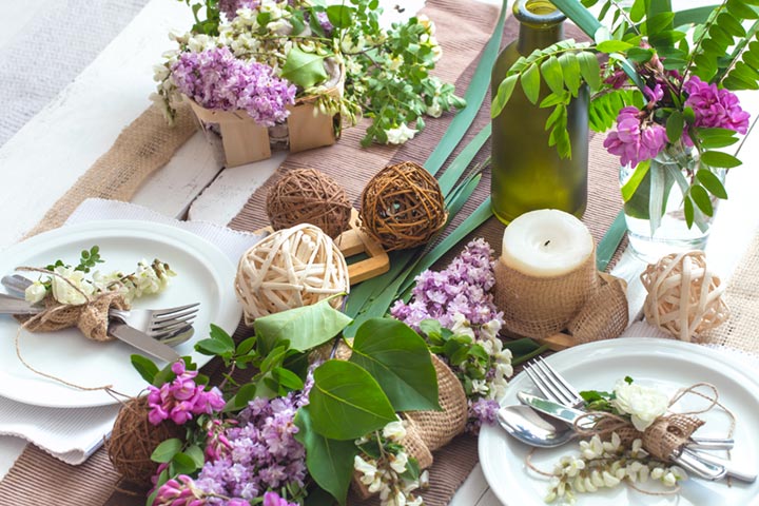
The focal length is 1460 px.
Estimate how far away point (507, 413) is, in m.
1.123
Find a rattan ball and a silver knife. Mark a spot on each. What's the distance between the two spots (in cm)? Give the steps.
Rattan ball: pixel (290, 272), depth ≈ 116.2 cm
Silver knife: pixel (679, 458), depth ≈ 107.7 cm
Gap across the image ≈ 32.1 cm
Depth gap = 116.2 − 107.7 = 8.5 cm
Total distance = √(gap across the image² + depth gap²) = √(32.1² + 8.5²) = 33.2 cm
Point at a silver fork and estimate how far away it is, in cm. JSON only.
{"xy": [575, 400], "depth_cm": 112.7}
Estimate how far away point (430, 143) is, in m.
1.433
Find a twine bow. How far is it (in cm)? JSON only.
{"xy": [659, 429], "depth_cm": 107.7}
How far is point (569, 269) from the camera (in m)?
1.173
